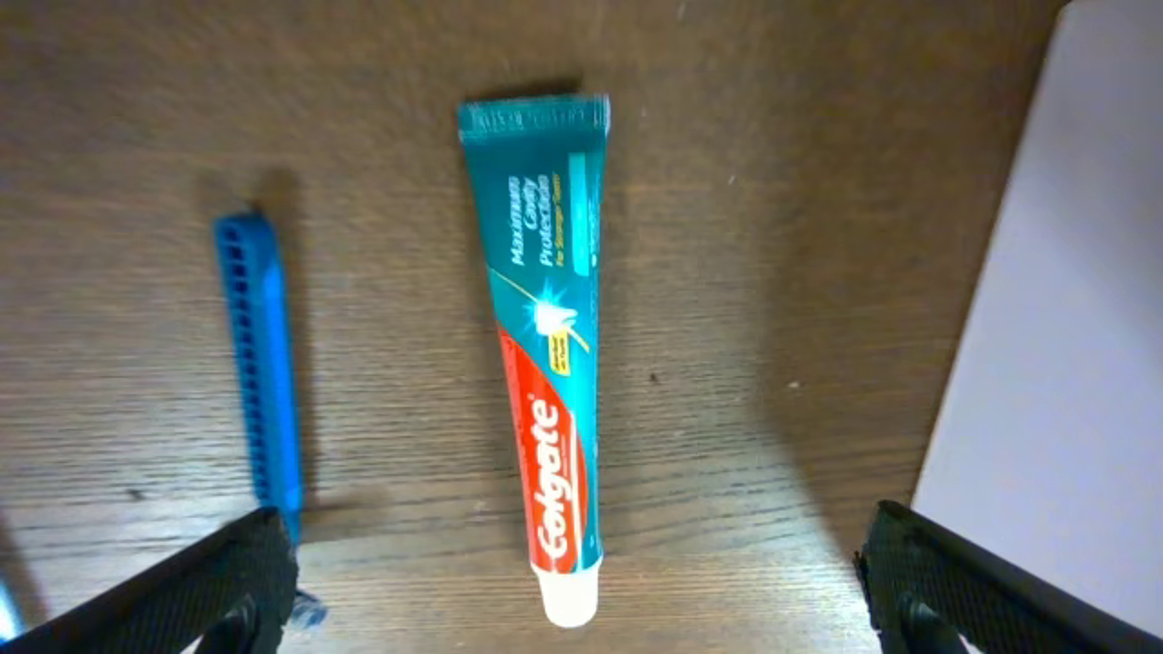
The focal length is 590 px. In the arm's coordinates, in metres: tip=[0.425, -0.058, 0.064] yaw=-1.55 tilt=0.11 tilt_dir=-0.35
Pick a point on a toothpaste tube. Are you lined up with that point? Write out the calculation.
Toothpaste tube: pixel (535, 138)
Where the gripper would land: (570, 391)
Offset right in the picture ≈ -0.009 m
Offset up in the picture ≈ 0.058 m
Picture right, in the arm's axes = (cos(yaw), sin(yaw)) = (cos(-1.55), sin(-1.55)) = (0.021, -1.000)
Picture up, in the arm's axes = (-sin(yaw), cos(yaw)) = (1.000, 0.021)
Move = offset right × picture right + offset up × picture up = -0.009 × (0.021, -1.000) + 0.058 × (1.000, 0.021) = (0.058, 0.010) m
Target = tip + move = (0.425, -0.058) + (0.058, 0.010) = (0.483, -0.048) m
Length of the move = √(0.058² + 0.010²) = 0.059 m
Lined up (within 0.02 m)? 0.059 ≥ 0.02, so no
